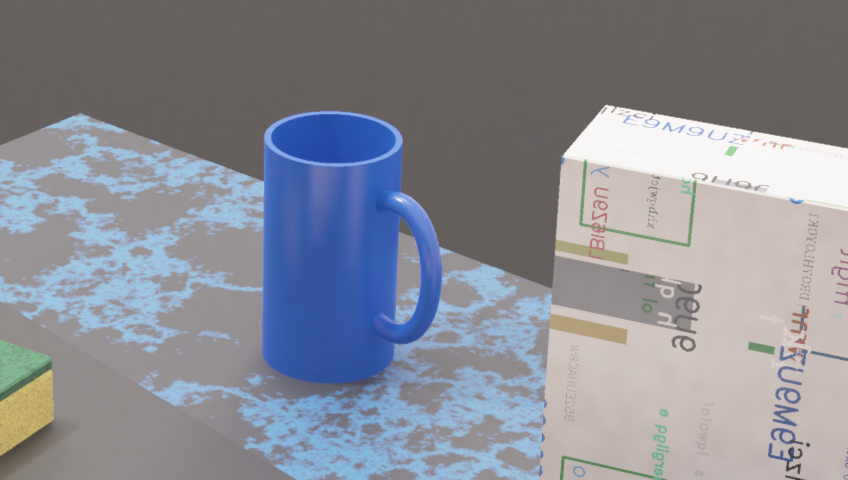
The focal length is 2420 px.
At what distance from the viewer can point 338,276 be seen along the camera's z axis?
3.753ft

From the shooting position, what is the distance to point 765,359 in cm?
96.1

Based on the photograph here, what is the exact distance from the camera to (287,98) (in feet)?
11.71

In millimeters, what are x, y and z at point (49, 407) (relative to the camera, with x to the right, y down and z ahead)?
(-172, 77, 1113)

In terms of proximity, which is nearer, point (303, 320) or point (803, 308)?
point (803, 308)

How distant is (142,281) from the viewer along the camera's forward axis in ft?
4.13

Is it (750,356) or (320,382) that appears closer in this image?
(750,356)

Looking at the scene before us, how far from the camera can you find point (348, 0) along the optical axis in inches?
155.73

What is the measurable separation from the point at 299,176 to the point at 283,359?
9.9 cm

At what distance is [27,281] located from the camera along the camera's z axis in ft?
4.11

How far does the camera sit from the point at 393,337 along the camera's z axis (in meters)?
1.16

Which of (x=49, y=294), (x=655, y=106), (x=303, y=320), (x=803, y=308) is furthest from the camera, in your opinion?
(x=655, y=106)

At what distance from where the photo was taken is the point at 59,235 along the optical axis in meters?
1.30

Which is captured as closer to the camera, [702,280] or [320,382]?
[702,280]

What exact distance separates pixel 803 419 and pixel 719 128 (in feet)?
0.41

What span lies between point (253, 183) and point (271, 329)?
8.54 inches

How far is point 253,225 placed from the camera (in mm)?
1325

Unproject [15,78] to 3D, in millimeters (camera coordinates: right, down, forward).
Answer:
(-607, -240, 3596)

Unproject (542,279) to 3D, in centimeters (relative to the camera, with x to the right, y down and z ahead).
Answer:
(15.0, 5.0, 306.5)

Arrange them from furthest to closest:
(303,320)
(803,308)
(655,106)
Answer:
(655,106) > (303,320) > (803,308)

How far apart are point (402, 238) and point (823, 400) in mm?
402

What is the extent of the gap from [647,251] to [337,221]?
0.21 metres

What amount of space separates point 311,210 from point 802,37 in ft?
9.35
